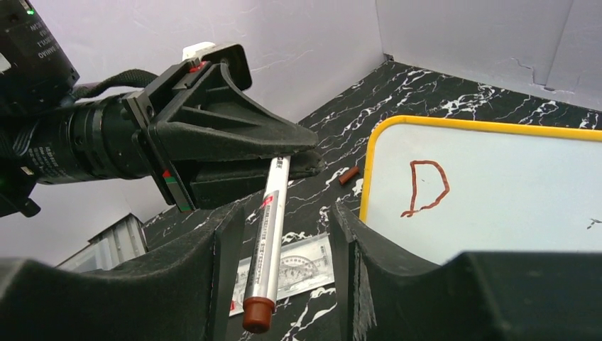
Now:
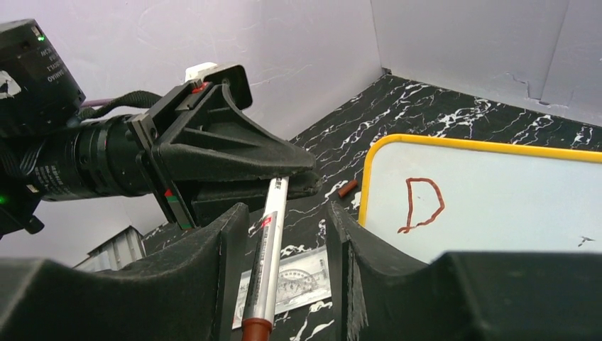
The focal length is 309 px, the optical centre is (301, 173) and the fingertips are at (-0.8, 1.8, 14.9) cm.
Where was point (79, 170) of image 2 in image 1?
[74, 152]
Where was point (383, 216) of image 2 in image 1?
[386, 200]
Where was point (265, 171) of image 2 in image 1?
[266, 150]
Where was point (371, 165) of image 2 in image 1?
[374, 148]
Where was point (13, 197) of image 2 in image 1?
[7, 180]
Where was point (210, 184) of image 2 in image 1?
[209, 164]
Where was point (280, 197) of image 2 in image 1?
[281, 176]
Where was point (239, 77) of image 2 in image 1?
[238, 58]
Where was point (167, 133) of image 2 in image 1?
[164, 112]
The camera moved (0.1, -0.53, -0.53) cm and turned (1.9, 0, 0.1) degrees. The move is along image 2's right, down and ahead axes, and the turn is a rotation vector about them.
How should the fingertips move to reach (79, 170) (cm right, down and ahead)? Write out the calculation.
In image 1: (74, 152)
Lens distortion: small
Without the rotation = (74, 152) rotated by (-1.9, 0, -0.1) degrees = (74, 163)
Disparity in y = 163 - 170 = -7 px, too small to triangulate
Estimated depth ~ 20.1 cm
Right of the camera ~ -14.7 cm
Down from the camera ~ -0.2 cm
Offset = (right, down, depth) - fingertips = (-14.7, -0.2, 20.1) - (-0.8, 1.8, 14.9) = (-13.9, -2.0, 5.2) cm
If I closed now, would that point be between the fingertips? no
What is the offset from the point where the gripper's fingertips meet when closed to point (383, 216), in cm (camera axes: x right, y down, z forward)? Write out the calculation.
In image 1: (386, 200)
Lens distortion: small
Without the rotation = (386, 200) rotated by (-1.9, 0, -0.1) degrees = (386, 210)
Disparity in y = 210 - 216 = -6 px, too small to triangulate
Estimated depth ~ 23.9 cm
Right of the camera = (x - centre x) * depth / focal length = (383 - 301) * 23.9 / 309 = 6.3 cm
Down from the camera = (y - centre y) * depth / focal length = (216 - 173) * 23.9 / 309 = 3.3 cm
Offset = (right, down, depth) - fingertips = (6.3, 3.3, 23.9) - (-0.8, 1.8, 14.9) = (7.1, 1.5, 9.0) cm
If I closed now, would that point be between the fingertips? no
